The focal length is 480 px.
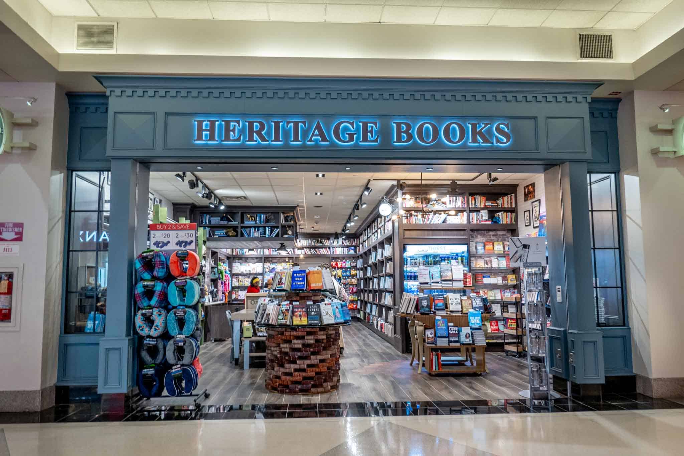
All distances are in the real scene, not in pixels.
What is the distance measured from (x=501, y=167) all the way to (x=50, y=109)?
527 centimetres

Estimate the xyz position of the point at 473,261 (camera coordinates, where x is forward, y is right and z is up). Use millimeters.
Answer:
(9812, 2711, -689)

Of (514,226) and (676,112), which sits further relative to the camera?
(514,226)

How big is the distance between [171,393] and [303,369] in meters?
1.51

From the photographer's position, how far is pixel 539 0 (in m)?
4.98

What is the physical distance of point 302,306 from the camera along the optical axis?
586 centimetres

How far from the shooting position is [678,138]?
5555 millimetres

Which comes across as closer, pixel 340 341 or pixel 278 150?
pixel 278 150

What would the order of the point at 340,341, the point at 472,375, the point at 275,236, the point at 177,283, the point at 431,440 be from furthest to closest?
the point at 275,236
the point at 340,341
the point at 472,375
the point at 177,283
the point at 431,440

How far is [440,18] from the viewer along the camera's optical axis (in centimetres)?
543

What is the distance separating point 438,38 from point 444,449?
14.3 feet

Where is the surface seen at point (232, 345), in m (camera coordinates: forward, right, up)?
(8.18, -1.89, -2.03)

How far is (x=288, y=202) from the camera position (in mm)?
12328

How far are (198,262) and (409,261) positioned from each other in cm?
524

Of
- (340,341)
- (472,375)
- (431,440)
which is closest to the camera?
(431,440)

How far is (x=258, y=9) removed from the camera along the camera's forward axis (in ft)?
16.9

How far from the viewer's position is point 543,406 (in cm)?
506

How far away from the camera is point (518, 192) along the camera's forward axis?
9.95 metres

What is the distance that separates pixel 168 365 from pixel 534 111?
199 inches

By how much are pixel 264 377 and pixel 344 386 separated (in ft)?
4.36

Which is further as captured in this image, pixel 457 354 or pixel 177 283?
pixel 457 354

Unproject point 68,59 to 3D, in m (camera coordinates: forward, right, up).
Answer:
(5.08, -2.92, 1.80)

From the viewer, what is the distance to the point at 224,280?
13633 millimetres
